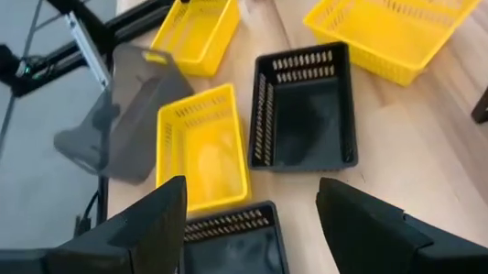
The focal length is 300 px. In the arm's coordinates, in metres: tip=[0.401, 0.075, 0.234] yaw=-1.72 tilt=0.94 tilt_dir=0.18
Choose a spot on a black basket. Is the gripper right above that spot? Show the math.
Black basket: at (301, 123)
Where the gripper would land: (335, 260)
Gap right in the image ≈ -0.014 m
Gap up in the image ≈ 0.164 m
Image right, in the arm's axes = (cos(yaw), sin(yaw)) = (cos(-1.72), sin(-1.72)) = (-0.149, -0.989)
Image up, in the arm's axes = (-sin(yaw), cos(yaw)) = (0.989, -0.149)
Move = gap right × image right + gap up × image up = -0.014 × (-0.149, -0.989) + 0.164 × (0.989, -0.149) = (0.164, -0.011) m
Target = tip + move = (0.401, 0.075) + (0.164, -0.011) = (0.565, 0.064) m
Length of the move = √(0.164² + (-0.011)²) = 0.164 m
Lined up (within 0.02 m)? 0.164 ≥ 0.02, so no
